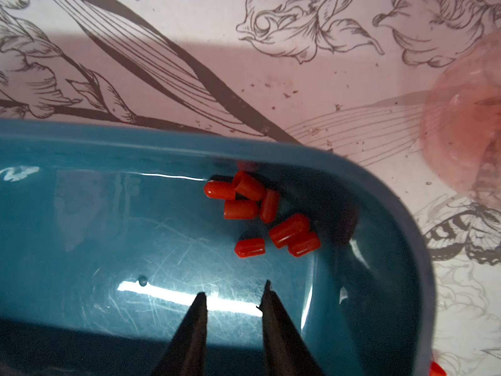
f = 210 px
Question: Gripper needs to face the box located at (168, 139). What's the shift across and up/down?
[A] 0.02 m to the right and 0.07 m up
[B] 0.02 m to the left and 0.07 m up
[C] 0.02 m to the left and 0.07 m down
[D] 0.02 m to the right and 0.07 m down
Answer: [B]

Question: Gripper needs to face the sleeves. What's the shift across and up/down?
[A] 0.00 m to the right and 0.02 m down
[B] 0.00 m to the right and 0.02 m up
Answer: [B]

Question: What's the approach-axis offset to the sleeves from the fingertips?
[A] 0.04 m
[B] 0.13 m
[C] 0.09 m
[D] 0.06 m
Answer: [A]

Question: What's the distance to the box from the camera position?
[A] 0.06 m
[B] 0.11 m
Answer: [A]

